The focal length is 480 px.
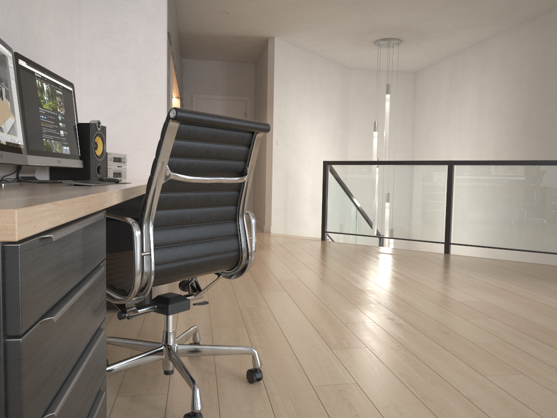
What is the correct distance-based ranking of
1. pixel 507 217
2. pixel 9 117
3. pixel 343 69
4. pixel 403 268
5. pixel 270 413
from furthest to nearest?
1. pixel 343 69
2. pixel 507 217
3. pixel 403 268
4. pixel 9 117
5. pixel 270 413

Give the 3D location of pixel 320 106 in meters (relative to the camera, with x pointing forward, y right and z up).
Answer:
(7.70, 0.67, 1.63)

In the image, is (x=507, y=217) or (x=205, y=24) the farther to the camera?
(x=205, y=24)

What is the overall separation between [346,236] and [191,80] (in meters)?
3.73

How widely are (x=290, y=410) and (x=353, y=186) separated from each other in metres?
4.37

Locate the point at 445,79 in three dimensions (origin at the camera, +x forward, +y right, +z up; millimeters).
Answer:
(7605, 2637, 2045)

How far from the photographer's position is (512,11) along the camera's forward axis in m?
5.44

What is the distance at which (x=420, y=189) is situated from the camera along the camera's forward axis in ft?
17.6

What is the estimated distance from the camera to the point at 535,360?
2.15 metres

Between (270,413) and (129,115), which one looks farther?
(129,115)

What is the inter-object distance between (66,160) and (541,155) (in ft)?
16.7

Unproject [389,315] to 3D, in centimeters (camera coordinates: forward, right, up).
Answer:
(281, 65, -62)

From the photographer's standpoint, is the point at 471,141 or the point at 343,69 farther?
the point at 343,69

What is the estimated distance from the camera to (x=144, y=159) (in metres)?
3.55

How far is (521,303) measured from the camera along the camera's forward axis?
314 centimetres

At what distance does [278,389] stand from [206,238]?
0.63 m

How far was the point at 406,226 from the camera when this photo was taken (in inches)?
215

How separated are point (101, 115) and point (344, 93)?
5.57 meters

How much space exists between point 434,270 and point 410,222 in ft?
4.11

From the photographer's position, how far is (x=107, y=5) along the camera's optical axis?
135 inches

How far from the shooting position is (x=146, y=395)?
1.74 meters

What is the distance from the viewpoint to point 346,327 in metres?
2.58

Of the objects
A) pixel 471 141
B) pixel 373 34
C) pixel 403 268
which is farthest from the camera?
pixel 471 141
